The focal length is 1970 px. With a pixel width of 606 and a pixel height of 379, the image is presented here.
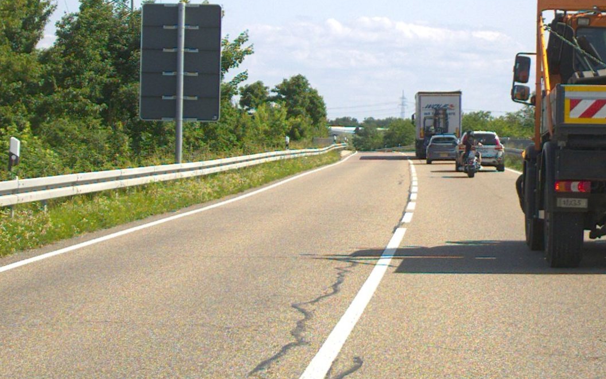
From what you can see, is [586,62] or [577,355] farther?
[586,62]

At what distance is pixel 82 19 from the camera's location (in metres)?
65.2

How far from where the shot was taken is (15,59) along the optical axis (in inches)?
2120

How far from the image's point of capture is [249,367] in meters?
12.5

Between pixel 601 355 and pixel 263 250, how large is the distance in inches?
429

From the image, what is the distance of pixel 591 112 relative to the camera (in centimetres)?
2036

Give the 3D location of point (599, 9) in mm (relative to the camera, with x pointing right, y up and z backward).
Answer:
(3414, 2055, -22562)

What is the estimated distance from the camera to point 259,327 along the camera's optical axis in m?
15.1

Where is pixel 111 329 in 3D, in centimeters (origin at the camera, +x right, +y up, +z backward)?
(-143, -104, -1474)

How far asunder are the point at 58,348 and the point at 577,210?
28.0 feet

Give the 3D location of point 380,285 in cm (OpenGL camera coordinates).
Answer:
(74, -92, -1891)

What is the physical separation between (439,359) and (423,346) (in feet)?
2.46

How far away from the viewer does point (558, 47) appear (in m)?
22.4

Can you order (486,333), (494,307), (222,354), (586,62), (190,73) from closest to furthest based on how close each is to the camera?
1. (222,354)
2. (486,333)
3. (494,307)
4. (586,62)
5. (190,73)

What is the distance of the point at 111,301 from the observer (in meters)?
16.9

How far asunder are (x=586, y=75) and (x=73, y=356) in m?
11.5

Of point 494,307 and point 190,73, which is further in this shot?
point 190,73

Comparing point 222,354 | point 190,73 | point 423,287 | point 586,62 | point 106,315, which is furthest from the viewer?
point 190,73

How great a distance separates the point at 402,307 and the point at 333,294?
4.50 ft

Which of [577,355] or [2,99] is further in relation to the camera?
[2,99]

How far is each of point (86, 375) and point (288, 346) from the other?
2.11 meters

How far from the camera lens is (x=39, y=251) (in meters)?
23.0

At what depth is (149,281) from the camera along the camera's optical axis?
18966 mm
